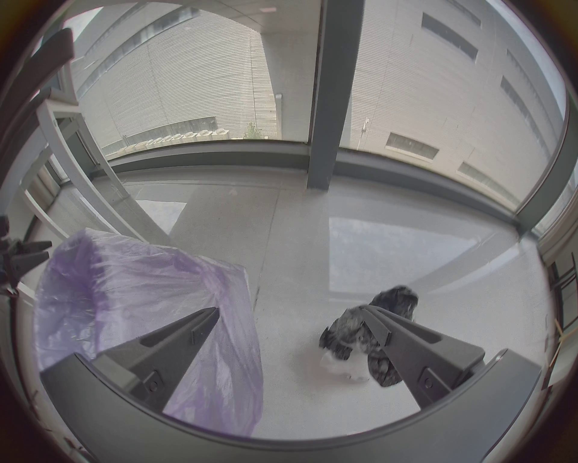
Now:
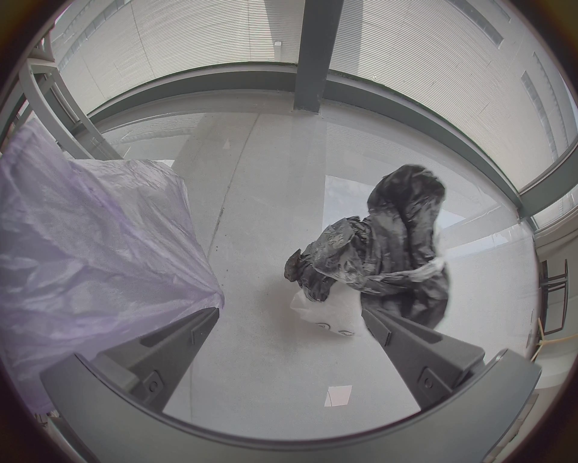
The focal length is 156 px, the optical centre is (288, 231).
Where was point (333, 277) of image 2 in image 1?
[352, 347]
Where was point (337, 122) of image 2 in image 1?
[345, 197]
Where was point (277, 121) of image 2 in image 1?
[295, 200]
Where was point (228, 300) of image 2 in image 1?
[268, 361]
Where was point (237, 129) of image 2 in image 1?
[262, 209]
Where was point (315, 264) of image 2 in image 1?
[339, 338]
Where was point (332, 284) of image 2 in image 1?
[352, 350]
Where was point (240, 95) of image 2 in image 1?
[260, 170]
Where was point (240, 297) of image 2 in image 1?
[278, 358]
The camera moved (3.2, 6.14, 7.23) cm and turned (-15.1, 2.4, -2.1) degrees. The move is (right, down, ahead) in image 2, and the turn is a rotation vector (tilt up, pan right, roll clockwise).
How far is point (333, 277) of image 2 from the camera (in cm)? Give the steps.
Same point in image 1: (352, 347)
Lens distortion: too large to triangulate
Estimated depth ≈ 12.1 cm
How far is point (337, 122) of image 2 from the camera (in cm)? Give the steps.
Same point in image 1: (345, 197)
Lens distortion: too large to triangulate
Estimated depth ≈ 32.1 cm
